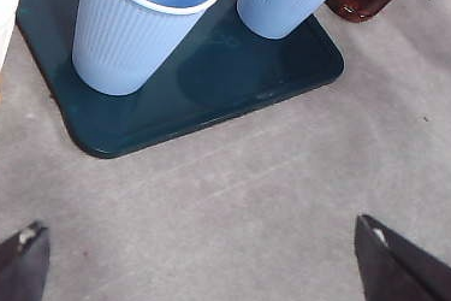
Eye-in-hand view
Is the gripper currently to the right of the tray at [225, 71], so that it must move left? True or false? false
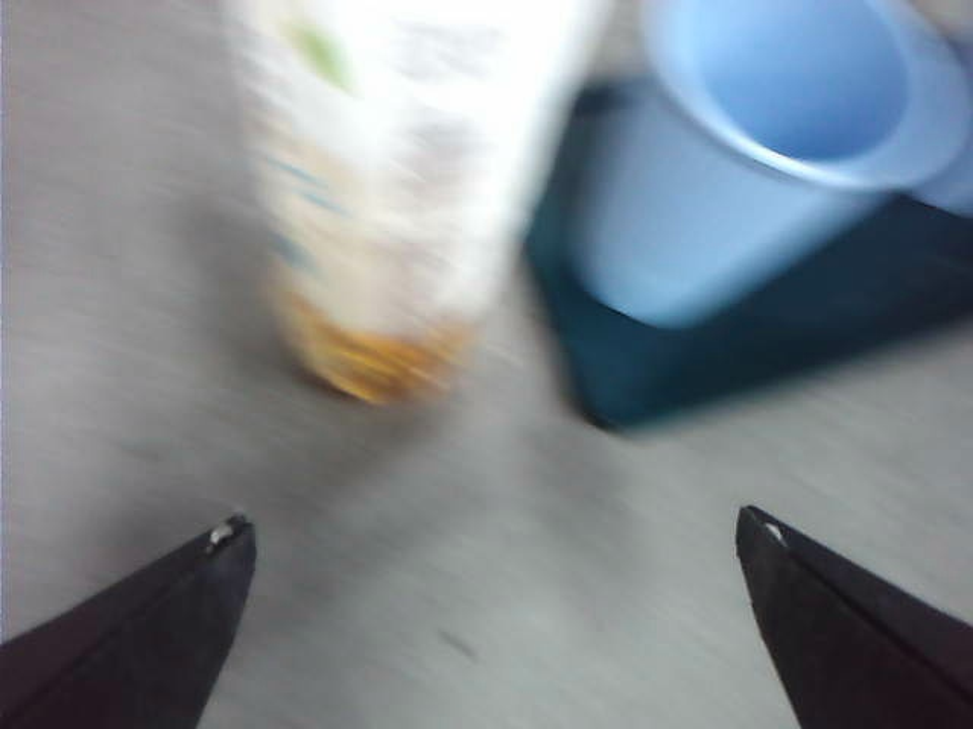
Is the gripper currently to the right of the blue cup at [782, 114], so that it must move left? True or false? false
